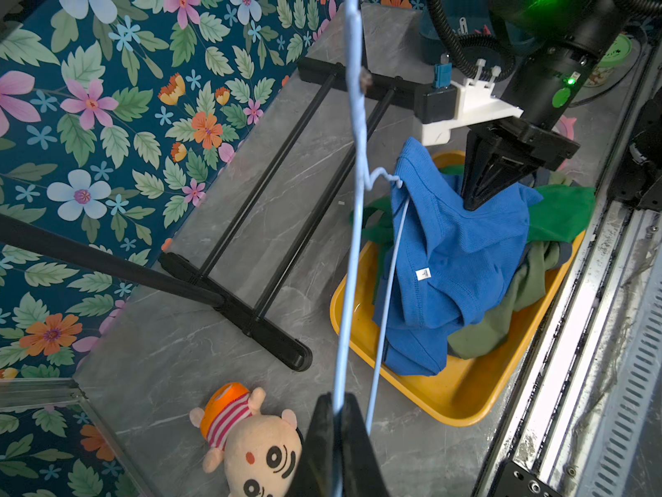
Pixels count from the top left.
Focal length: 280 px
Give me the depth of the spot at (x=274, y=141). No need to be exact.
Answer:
About 0.69 m
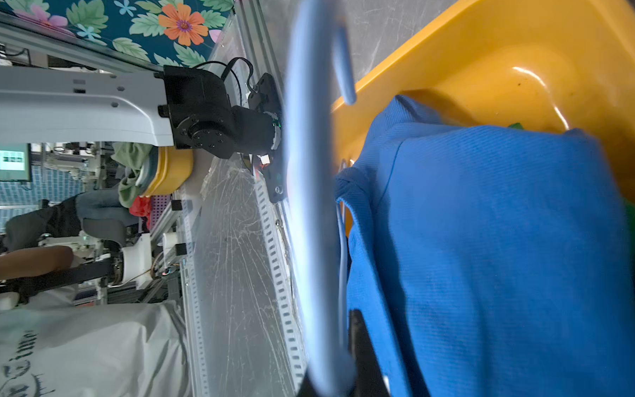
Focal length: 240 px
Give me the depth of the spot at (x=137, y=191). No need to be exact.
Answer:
About 0.64 m
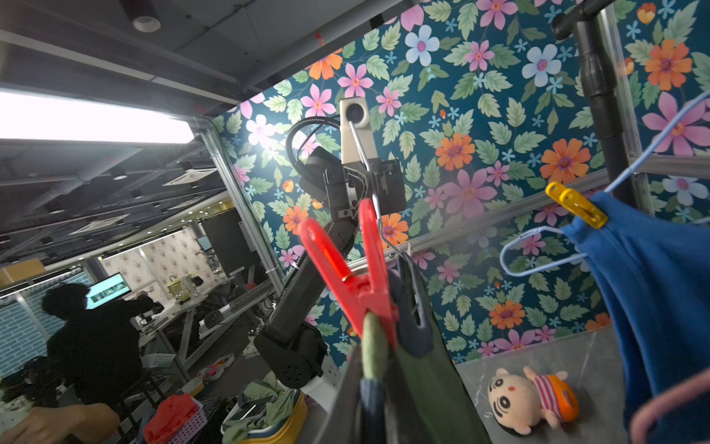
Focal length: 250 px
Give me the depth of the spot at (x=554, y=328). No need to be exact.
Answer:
About 0.75 m
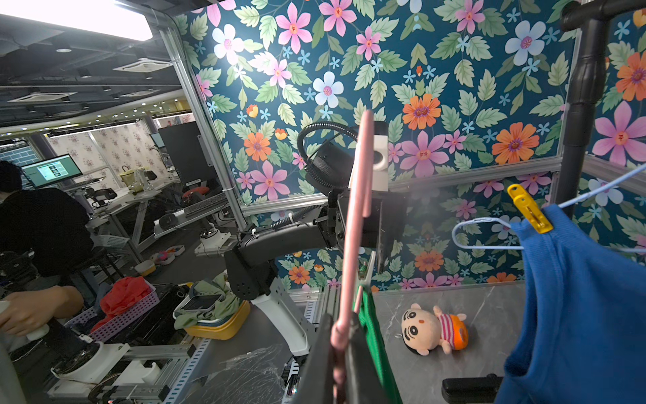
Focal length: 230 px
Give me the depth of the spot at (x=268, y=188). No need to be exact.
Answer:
About 0.78 m
